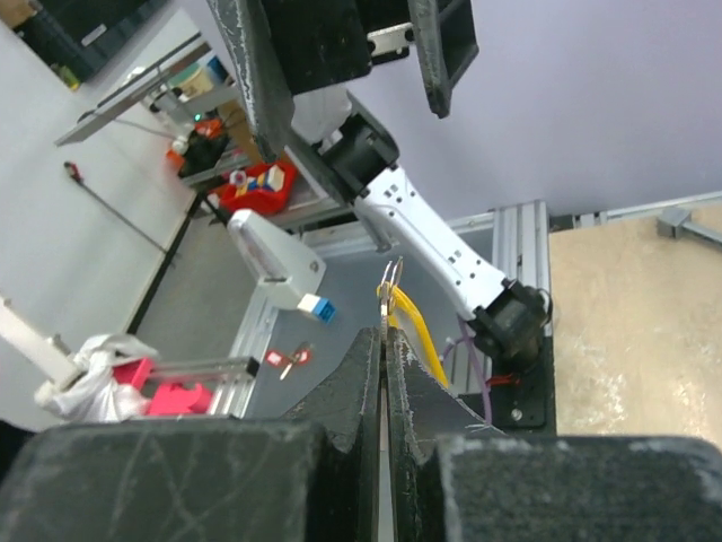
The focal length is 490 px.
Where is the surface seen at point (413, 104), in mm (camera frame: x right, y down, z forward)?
(82, -256, 752)

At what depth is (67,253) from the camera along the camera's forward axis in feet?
8.115

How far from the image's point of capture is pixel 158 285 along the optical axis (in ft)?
9.541

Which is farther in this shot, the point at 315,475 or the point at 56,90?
the point at 56,90

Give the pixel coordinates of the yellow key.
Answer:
[415,328]

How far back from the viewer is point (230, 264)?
105.69 inches

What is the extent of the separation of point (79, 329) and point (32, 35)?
4.759ft

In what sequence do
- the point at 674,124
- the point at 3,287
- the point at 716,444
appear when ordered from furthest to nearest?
the point at 3,287, the point at 674,124, the point at 716,444

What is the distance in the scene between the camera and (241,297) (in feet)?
7.980

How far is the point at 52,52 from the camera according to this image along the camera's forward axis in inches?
100.15

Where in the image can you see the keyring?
(388, 283)

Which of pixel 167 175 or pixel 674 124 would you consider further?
pixel 167 175

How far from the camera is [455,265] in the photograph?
1.799 feet

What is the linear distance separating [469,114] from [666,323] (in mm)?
403

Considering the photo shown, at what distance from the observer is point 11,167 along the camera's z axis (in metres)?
2.325

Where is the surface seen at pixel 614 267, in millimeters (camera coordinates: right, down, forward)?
(365, -6, 682)

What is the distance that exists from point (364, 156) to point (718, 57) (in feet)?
1.523

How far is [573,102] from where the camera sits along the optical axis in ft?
2.224

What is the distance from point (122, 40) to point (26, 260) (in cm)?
132.5
